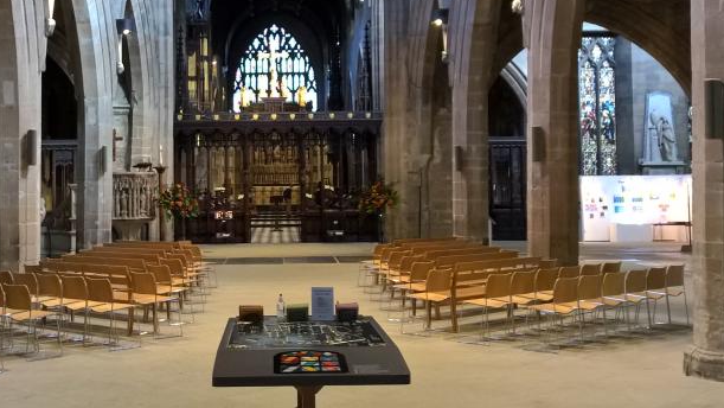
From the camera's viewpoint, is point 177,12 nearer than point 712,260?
No

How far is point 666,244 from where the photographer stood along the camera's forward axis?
23.3 m

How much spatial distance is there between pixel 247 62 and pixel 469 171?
35.3 meters

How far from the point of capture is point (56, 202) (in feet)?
86.0

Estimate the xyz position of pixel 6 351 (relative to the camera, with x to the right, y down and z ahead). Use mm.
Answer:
(-3436, 1426, 8494)

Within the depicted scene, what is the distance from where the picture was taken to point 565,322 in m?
10.3

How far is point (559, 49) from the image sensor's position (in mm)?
12663

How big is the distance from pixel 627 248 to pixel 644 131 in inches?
263

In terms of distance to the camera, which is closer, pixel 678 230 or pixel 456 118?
pixel 456 118

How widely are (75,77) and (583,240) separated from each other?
1386 cm

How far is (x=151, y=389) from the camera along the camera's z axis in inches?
268

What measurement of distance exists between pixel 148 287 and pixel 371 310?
3.22m

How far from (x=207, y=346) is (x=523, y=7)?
735cm

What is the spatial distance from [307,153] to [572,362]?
2407cm

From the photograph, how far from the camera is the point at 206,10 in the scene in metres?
35.0

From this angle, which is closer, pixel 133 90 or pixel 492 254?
pixel 492 254

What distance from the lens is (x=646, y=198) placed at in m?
22.8

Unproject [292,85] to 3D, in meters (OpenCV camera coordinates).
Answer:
(-3.94, -6.62, 49.49)

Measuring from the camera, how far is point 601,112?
28617mm

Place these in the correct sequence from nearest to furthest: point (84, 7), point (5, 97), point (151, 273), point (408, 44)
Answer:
point (151, 273) → point (5, 97) → point (84, 7) → point (408, 44)

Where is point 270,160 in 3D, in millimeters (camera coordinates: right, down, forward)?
(-2996, -1420, 28943)

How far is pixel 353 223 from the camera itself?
80.7 feet

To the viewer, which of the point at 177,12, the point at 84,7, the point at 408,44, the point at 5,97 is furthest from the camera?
the point at 177,12
